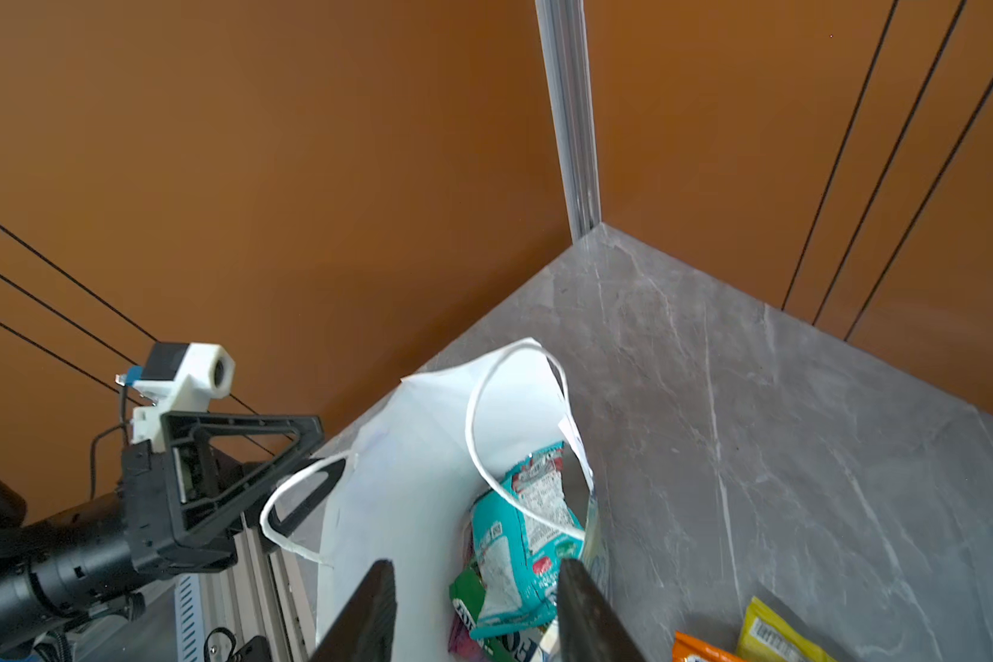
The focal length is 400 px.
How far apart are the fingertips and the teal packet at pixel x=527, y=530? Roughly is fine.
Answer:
Around 31 cm to the teal packet at pixel x=527, y=530.
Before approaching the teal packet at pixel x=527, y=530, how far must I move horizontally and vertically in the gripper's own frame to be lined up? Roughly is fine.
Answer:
The sideways and vertical offset from the gripper's axis to the teal packet at pixel x=527, y=530 is 5 cm to the right and 22 cm down.
